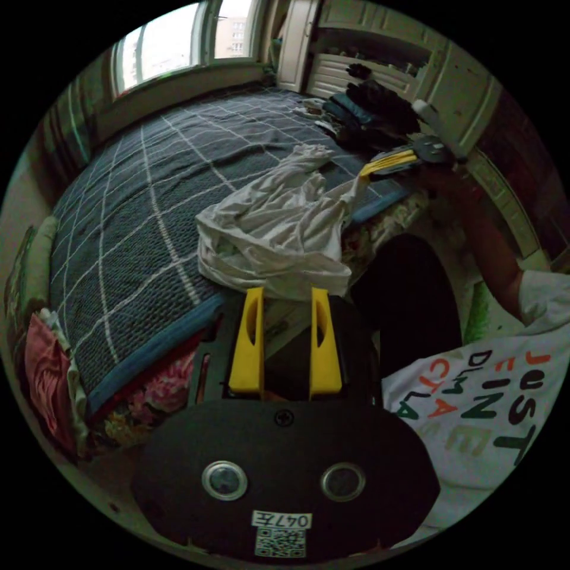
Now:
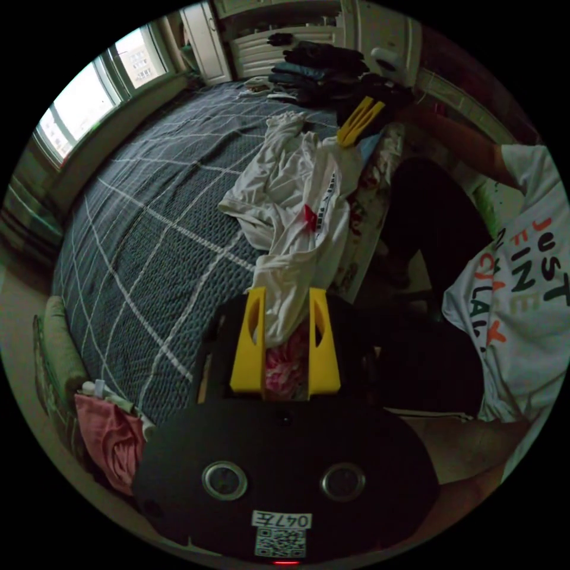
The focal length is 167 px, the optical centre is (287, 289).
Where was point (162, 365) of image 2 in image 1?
[99, 329]
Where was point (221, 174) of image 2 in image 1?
[221, 184]
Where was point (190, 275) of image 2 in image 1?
[146, 269]
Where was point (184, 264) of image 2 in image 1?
[146, 257]
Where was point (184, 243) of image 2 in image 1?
[156, 238]
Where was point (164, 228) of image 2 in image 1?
[150, 215]
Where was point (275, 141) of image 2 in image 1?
[282, 171]
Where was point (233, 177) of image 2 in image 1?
[226, 192]
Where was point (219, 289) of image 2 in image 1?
[157, 293]
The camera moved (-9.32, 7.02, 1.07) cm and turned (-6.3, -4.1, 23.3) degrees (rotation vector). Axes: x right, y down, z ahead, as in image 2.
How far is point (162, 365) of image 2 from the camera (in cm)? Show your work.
Same point in image 1: (99, 329)
Lens distortion: too large to triangulate
Depth by eye: about 24.3 cm
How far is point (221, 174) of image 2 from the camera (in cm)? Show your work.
Same point in image 1: (221, 184)
Lens distortion: too large to triangulate
Depth by eye: about 37.6 cm
